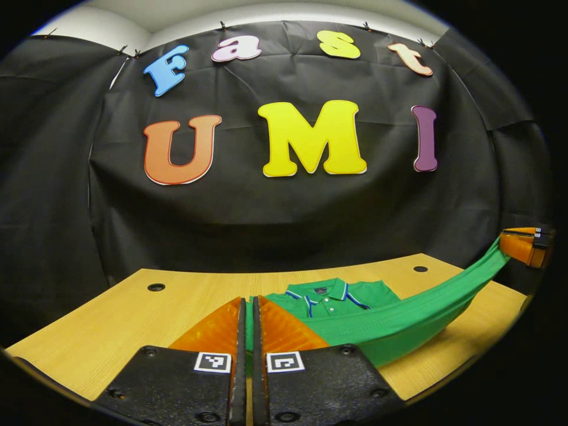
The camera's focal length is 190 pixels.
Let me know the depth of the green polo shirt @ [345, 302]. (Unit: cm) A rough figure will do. 39 centimeters
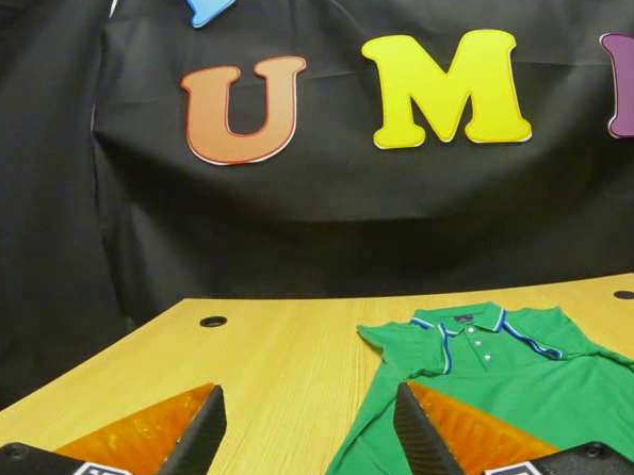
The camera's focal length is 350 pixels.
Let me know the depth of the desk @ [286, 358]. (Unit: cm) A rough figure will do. 47 centimeters
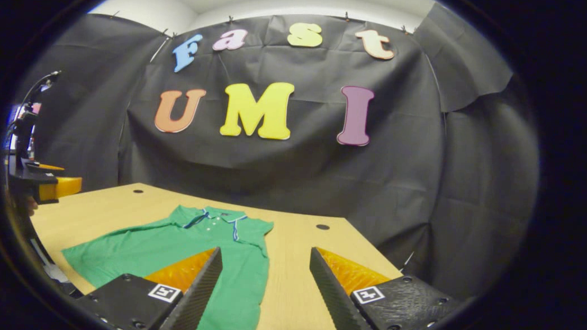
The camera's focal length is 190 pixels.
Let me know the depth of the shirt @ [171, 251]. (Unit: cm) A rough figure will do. 30 centimeters
